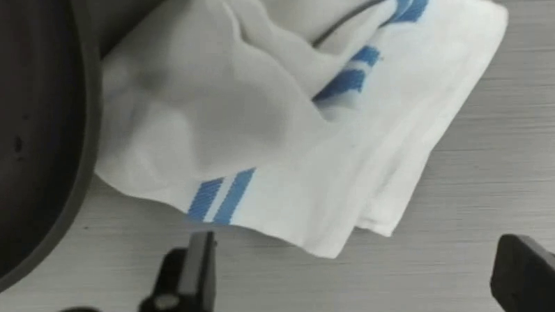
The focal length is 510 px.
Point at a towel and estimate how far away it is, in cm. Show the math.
Pixel: (291, 79)
Opposite edges: (144, 19), (445, 129)
Span in the image = √((445 - 144)² + (129 - 19)²) = 320 px
Physical span ≈ 16.5 cm
Depth = focal length · physical span / span in the image = 510 · 16.5 / 320 = 26.3 cm
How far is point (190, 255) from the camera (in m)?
0.14
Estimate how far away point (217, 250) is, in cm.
32.5
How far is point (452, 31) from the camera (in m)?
0.24
